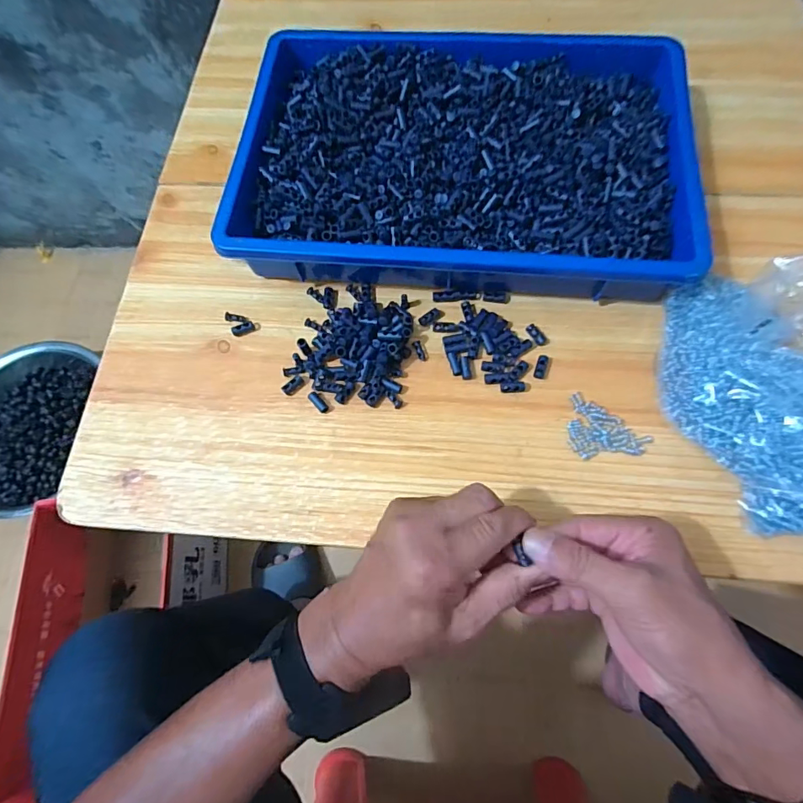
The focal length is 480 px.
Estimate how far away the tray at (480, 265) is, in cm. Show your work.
Edge pixels: (231, 161), (700, 167)
Actual size ≈ 41.1 cm
Apparent size = √((700 - 231)² + (167 - 161)²) = 469 px
Depth = focal length · actual size / apparent size = 480 · 41.1 / 469 = 42.1 cm
